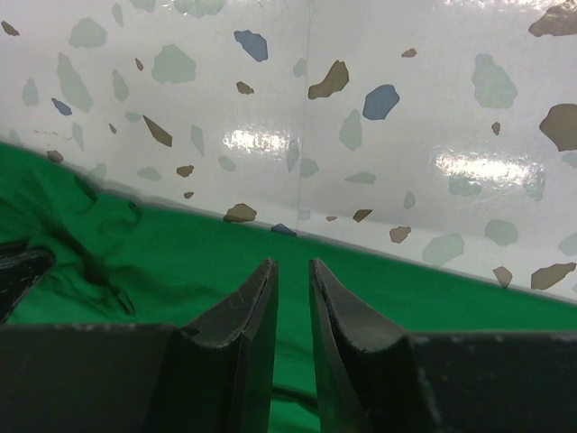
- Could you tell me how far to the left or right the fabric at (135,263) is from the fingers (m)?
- Left: 0.088 metres.
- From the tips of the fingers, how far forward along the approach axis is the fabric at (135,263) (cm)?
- ~2.7 centimetres.
